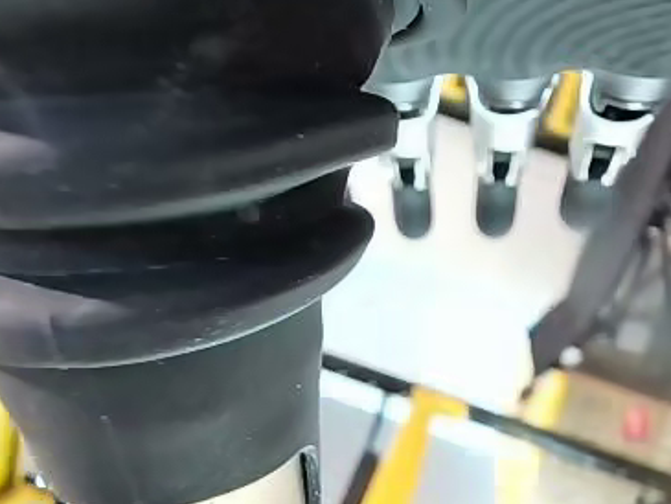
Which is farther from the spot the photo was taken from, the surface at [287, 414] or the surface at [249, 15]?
Probably the surface at [287, 414].
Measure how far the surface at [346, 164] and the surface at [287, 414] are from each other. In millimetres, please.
37 millimeters or so.
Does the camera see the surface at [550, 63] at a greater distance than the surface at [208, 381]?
yes
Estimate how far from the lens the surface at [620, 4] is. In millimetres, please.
Its depth is about 91 millimeters.
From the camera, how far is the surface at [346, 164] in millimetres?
That's 65 millimeters.
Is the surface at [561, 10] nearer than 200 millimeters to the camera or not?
yes
